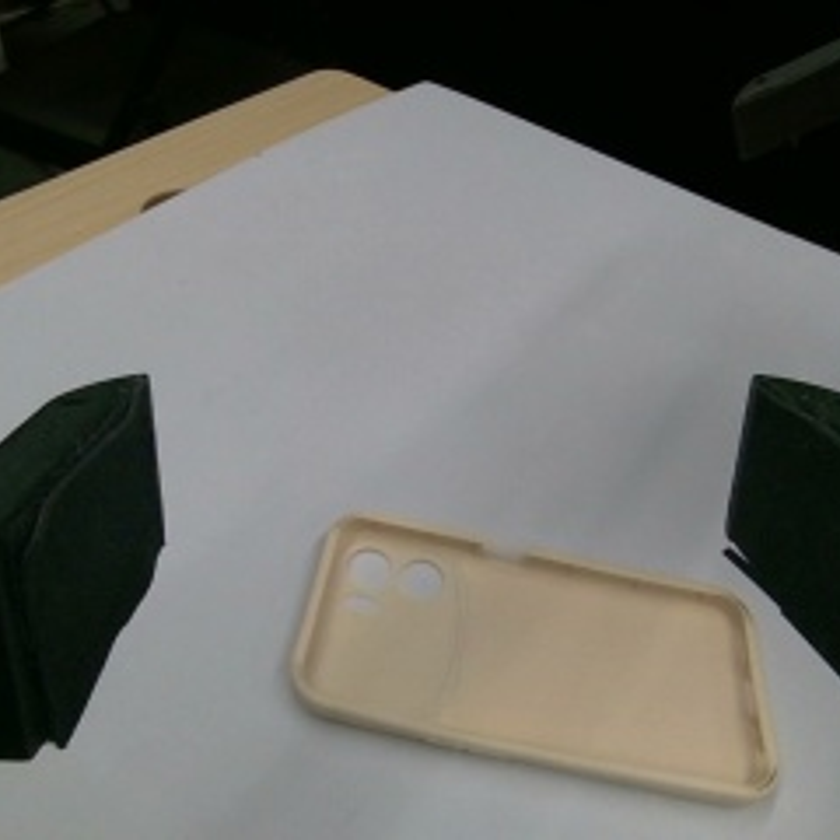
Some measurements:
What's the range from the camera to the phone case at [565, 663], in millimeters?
282 millimeters
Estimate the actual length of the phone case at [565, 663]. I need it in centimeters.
17.0 centimeters
